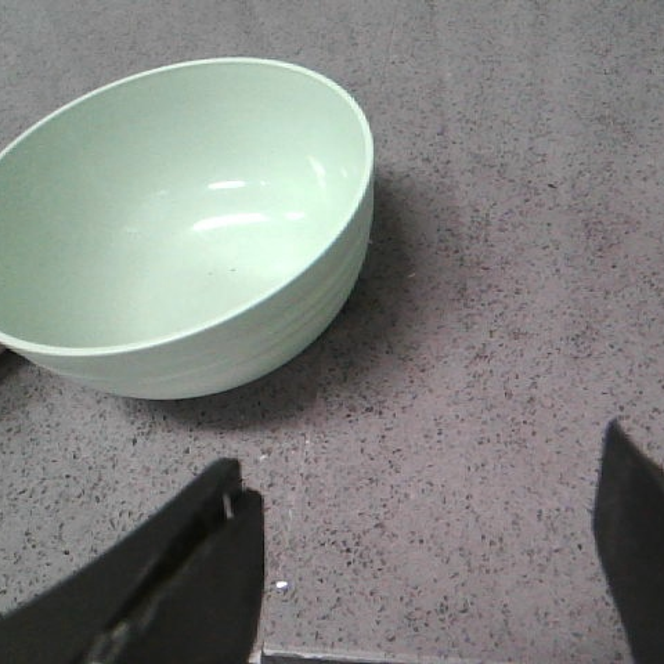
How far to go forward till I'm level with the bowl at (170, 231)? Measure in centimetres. Around 29.3 centimetres to go.
